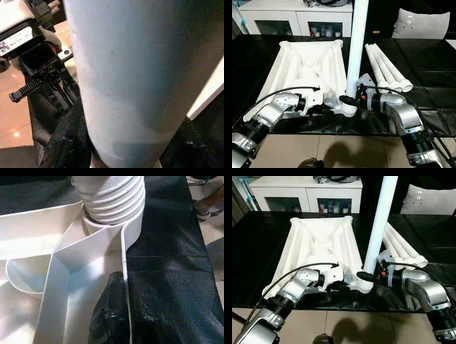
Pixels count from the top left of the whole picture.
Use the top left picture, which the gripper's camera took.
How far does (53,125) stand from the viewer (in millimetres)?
175

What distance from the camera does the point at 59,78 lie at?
0.599ft

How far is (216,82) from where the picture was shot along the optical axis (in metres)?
0.167

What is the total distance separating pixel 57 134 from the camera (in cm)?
7.4

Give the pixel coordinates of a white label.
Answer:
[15, 39]
